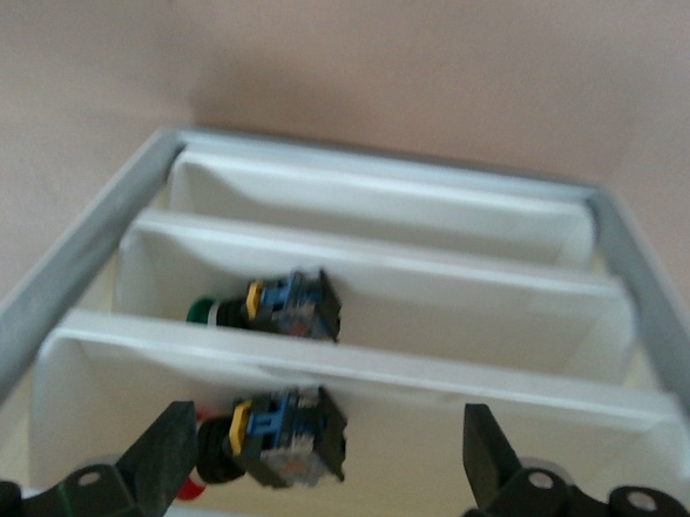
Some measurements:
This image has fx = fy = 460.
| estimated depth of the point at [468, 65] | 24.2cm. |
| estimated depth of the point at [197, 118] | 28.8cm. |
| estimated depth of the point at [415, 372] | 17.9cm. |
